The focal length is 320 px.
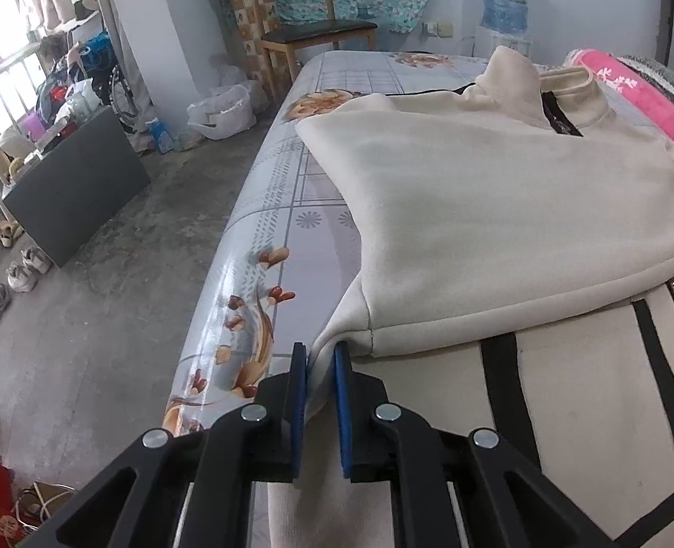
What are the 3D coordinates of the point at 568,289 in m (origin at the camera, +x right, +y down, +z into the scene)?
(0.111, 0.007, 0.122)

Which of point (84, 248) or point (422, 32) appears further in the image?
point (422, 32)

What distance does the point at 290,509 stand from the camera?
0.089 meters

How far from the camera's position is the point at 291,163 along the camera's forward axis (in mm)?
228

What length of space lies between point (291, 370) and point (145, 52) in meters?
1.668

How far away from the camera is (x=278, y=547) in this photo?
0.082 meters

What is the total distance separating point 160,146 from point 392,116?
57.75 inches

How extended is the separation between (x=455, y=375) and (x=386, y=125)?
0.578 ft

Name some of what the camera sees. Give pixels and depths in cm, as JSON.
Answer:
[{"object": "bed", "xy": [276, 235], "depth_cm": 18.1}, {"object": "cream zip jacket", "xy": [498, 194], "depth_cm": 16.6}]

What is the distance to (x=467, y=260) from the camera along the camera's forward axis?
135 millimetres

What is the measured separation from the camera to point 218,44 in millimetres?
1316

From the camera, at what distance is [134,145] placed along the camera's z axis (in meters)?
1.314

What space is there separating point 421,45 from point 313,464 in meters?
1.990

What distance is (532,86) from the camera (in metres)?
0.238

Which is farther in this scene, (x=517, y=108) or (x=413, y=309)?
(x=517, y=108)

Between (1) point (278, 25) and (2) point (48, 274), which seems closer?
(2) point (48, 274)

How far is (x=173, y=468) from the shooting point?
0.190ft

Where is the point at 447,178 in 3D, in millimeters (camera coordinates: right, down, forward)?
(65, -56, 173)
